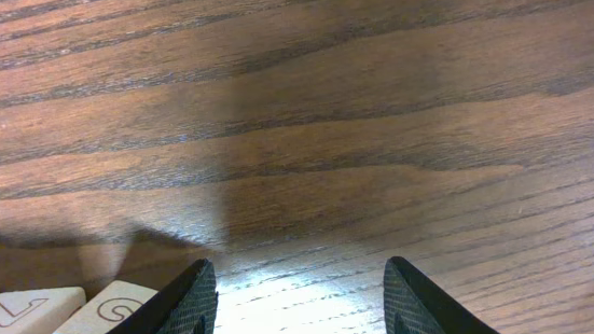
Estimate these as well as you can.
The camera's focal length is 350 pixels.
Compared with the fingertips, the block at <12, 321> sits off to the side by 8 cm left.
